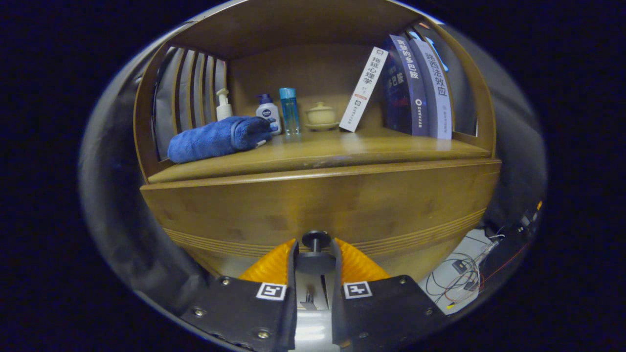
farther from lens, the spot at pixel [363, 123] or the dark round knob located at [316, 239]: the spot at pixel [363, 123]
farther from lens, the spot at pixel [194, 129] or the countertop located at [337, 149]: the spot at pixel [194, 129]
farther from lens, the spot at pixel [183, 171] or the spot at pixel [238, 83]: the spot at pixel [238, 83]
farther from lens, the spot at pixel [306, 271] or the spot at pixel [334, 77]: the spot at pixel [334, 77]
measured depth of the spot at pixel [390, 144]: 15.8 cm
